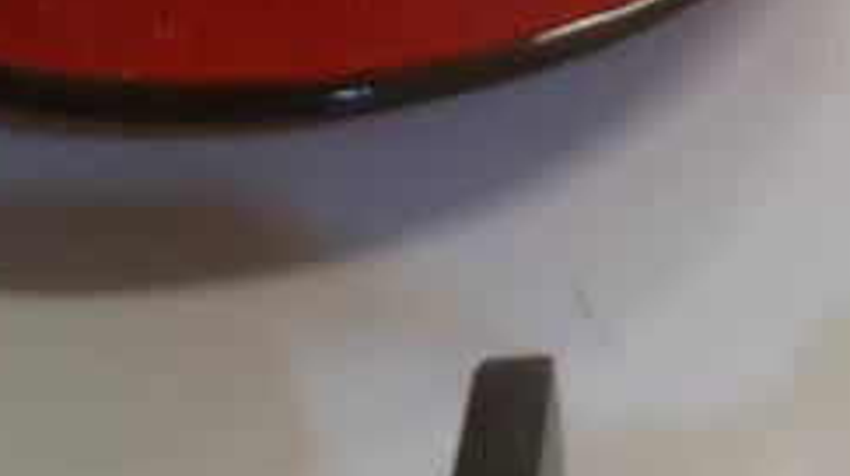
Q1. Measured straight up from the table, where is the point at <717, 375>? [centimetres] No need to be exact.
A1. 0 cm.

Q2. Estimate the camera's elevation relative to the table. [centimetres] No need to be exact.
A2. 27 cm.

